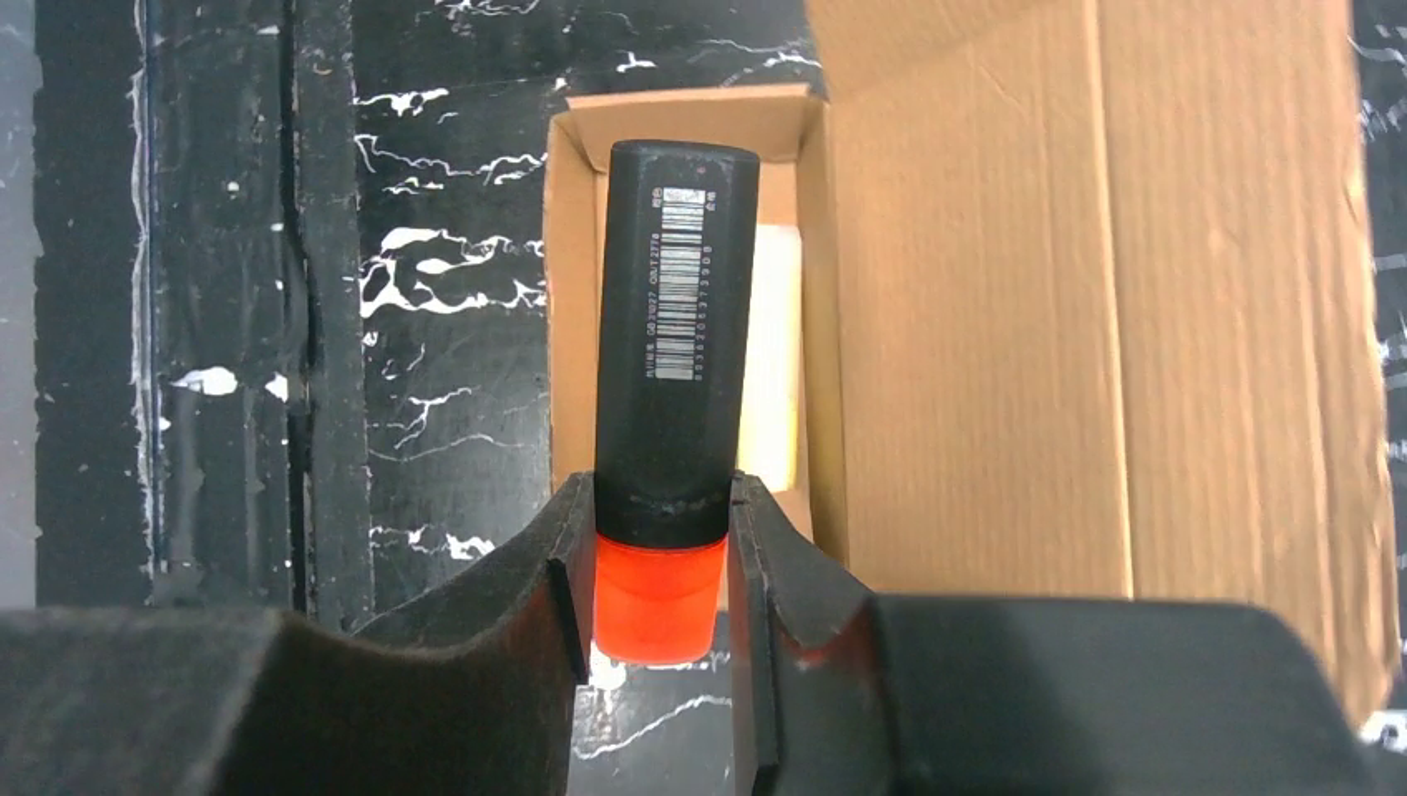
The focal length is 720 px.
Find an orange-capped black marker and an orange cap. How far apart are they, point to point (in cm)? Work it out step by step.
Orange-capped black marker: pixel (681, 198), depth ≈ 11.9 cm
Orange cap: pixel (657, 584), depth ≈ 13.5 cm
Offset in the image plane ≈ 6.8 cm
Depth offset = 13.5 - 11.9 = 1.6 cm
Total distance = sqrt(offset in the image plane^2 + depth offset^2) = sqrt(6.8^2 + 1.6^2) = 7.0 cm
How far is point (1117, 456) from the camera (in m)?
0.180
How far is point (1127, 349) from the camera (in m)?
0.180
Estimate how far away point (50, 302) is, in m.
0.330
